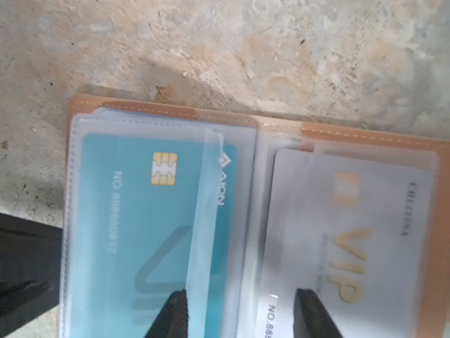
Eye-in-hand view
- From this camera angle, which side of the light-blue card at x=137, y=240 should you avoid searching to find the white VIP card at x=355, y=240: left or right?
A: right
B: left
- B
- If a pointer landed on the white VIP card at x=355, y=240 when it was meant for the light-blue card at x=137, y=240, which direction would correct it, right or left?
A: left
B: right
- A
